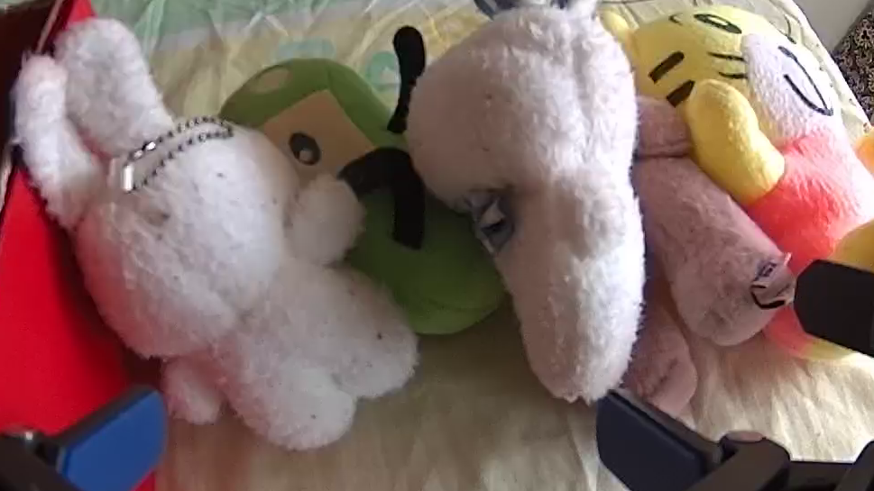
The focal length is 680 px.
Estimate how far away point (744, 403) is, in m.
0.241
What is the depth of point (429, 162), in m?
0.207
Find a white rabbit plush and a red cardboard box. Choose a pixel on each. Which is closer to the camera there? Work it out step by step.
White rabbit plush: at (231, 263), depth ≈ 19.5 cm
Red cardboard box: at (40, 316), depth ≈ 17.4 cm
Compare the depths: 17.4 < 19.5
Closer to the camera: red cardboard box
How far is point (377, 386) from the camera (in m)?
0.231
